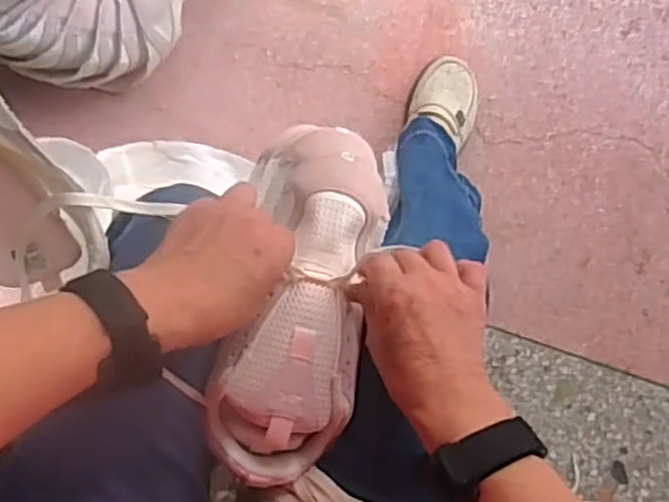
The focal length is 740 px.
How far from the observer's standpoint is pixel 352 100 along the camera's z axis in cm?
98.7

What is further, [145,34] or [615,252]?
[615,252]

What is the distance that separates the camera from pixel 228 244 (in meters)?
0.421

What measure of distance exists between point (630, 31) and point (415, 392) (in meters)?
0.832

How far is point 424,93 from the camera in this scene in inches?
37.59

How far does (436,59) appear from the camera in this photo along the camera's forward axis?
993 mm

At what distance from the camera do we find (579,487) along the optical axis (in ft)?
3.234

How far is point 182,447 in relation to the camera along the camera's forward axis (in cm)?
48.6

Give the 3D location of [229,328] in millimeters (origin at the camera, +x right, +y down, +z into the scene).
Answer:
(-61, 45, 419)

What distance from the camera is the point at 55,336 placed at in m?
0.342

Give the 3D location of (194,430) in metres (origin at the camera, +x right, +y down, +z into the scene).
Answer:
(-0.096, 0.123, 0.490)

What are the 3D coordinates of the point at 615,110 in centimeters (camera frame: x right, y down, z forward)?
(38.1, -18.9, 104.6)

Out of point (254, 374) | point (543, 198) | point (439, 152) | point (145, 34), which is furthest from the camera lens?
point (543, 198)

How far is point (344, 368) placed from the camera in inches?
19.62

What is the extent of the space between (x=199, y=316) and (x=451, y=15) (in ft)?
2.496

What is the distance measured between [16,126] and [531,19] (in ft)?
2.548

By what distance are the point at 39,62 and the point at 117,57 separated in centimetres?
8.8

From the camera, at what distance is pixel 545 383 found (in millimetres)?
981

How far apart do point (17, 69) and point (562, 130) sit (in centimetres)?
70.2

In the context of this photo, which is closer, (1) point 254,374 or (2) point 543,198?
(1) point 254,374

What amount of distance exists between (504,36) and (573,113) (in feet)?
0.460

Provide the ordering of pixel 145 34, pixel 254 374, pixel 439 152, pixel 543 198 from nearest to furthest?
pixel 254 374
pixel 439 152
pixel 145 34
pixel 543 198

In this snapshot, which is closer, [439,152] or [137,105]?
[439,152]
